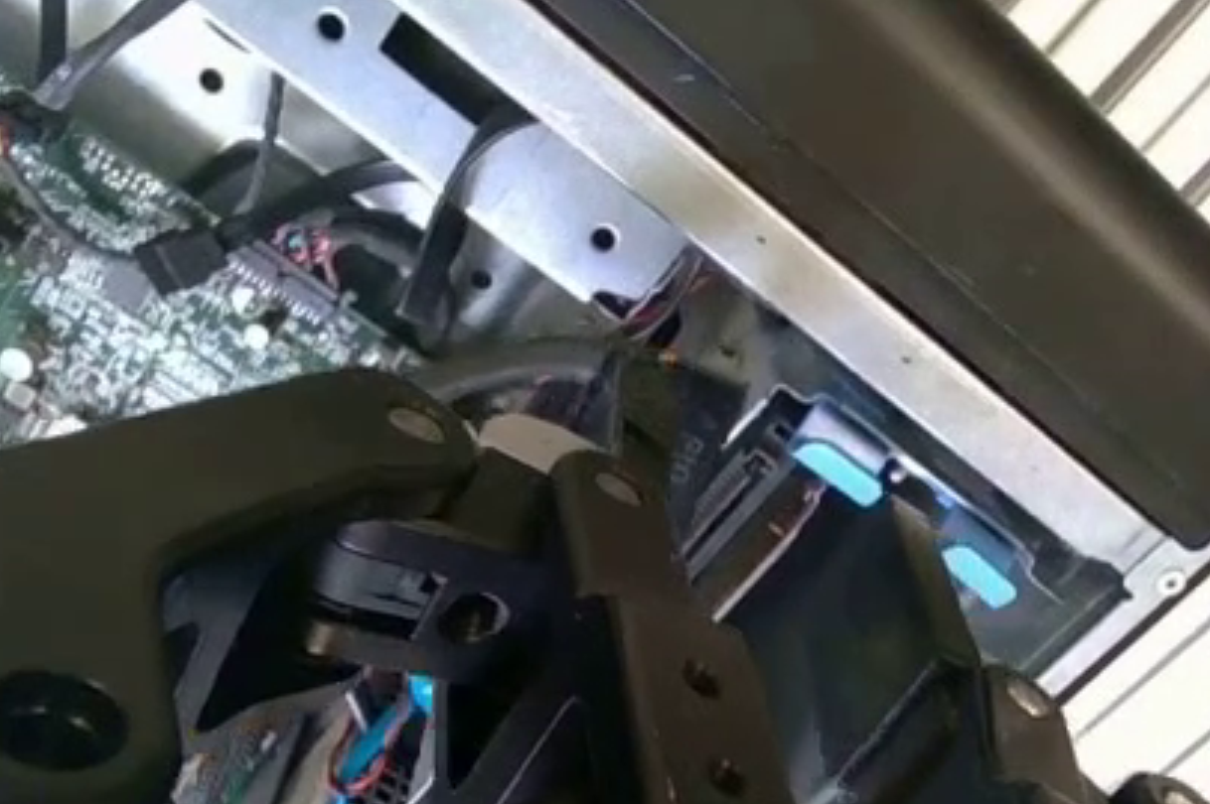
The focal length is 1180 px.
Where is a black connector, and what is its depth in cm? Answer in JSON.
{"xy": [177, 257], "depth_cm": 28.1}
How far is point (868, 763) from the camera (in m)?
0.127
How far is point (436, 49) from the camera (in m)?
0.215
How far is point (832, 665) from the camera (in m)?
0.141
